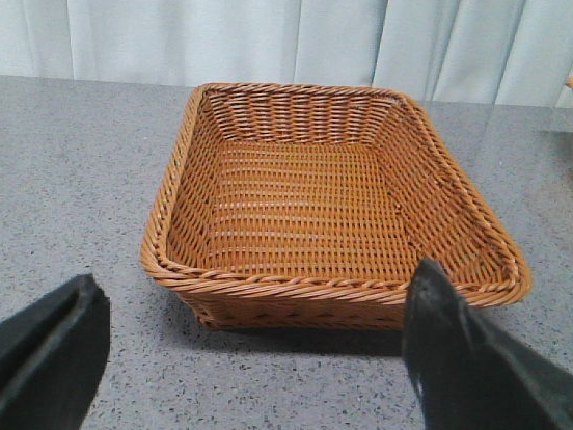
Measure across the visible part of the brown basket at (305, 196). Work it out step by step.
Actual size: about 24.2 cm
Edges: (154, 206), (488, 206)
Size in pixels = 488 - 154 = 334 px
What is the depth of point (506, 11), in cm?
70.2
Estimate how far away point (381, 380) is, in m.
0.320
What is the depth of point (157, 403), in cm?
29.6
